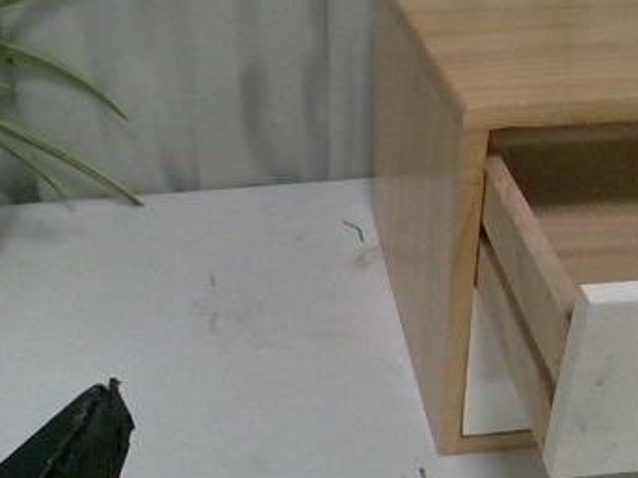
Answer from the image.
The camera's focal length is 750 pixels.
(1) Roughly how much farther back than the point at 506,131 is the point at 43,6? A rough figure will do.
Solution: 109 mm
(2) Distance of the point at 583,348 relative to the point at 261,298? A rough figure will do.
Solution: 336 mm
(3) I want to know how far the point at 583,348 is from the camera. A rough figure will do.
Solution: 214 mm
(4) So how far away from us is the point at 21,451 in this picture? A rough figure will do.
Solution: 85 mm
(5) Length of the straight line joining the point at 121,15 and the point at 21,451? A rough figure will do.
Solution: 526 mm
